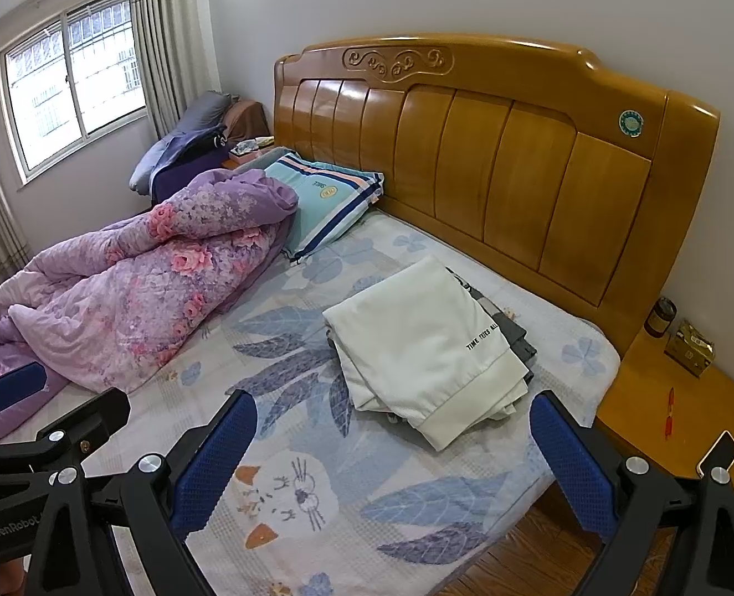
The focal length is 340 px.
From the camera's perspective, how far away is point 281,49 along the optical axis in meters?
1.48

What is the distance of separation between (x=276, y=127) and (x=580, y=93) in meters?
1.49

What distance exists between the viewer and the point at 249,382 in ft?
2.35

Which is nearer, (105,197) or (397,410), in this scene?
(397,410)

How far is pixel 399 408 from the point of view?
55.9cm

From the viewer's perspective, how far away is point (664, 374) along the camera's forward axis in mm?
576

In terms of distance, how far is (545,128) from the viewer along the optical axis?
60.2cm

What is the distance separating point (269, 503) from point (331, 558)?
14.7 centimetres

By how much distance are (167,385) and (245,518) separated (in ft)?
1.31

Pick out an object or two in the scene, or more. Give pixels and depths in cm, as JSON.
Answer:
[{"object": "bed", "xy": [335, 547], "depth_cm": 44.6}, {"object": "folded cream garment", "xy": [424, 347], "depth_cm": 61.5}]

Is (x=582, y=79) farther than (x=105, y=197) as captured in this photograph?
No

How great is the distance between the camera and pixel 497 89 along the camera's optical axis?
65.5 centimetres

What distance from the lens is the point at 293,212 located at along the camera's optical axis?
0.99 meters

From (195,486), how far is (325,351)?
0.69 m

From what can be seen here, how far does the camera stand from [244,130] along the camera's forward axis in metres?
2.01

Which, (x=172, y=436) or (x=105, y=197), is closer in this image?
(x=172, y=436)

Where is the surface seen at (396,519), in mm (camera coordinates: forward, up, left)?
(474, -362, -43)

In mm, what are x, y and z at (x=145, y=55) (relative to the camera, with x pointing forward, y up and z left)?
(1822, 1984, 1878)
